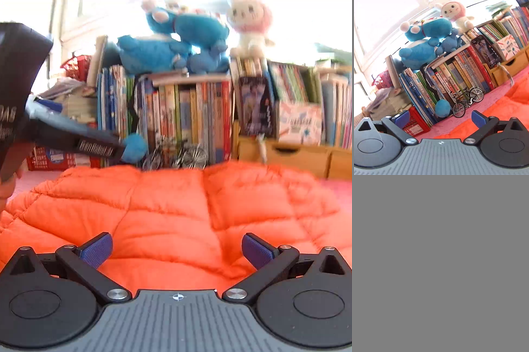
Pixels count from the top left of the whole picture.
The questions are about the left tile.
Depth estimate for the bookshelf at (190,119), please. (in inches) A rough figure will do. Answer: Roughly 21 inches.
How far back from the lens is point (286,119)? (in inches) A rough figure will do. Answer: Roughly 16 inches.
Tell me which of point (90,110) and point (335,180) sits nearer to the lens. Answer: Point (335,180).
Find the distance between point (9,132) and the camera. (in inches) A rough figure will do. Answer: Roughly 3 inches.
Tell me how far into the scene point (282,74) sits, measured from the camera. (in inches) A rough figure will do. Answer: Roughly 17 inches.
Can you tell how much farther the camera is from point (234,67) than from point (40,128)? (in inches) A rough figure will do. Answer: Roughly 14 inches.
